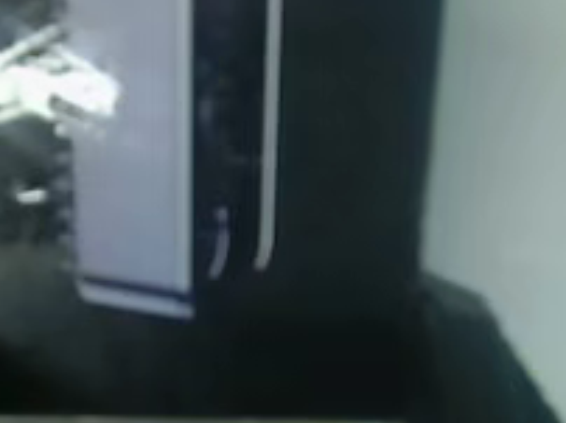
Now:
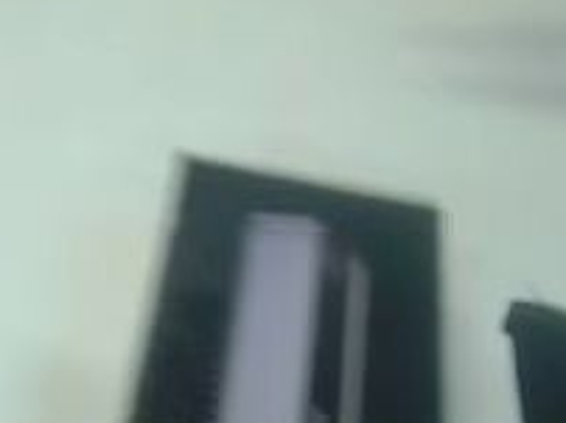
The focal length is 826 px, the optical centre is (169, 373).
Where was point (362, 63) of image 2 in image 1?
out of view
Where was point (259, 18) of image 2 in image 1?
out of view
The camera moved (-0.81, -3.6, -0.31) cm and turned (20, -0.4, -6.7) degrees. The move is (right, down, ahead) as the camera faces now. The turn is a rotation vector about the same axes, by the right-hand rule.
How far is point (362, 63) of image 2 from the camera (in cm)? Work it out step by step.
Same point in image 1: out of view, so can't triangulate
Depth ≈ 23.9 cm
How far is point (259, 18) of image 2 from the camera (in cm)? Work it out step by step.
Same point in image 1: out of view, so can't triangulate
Depth ≈ 24.4 cm
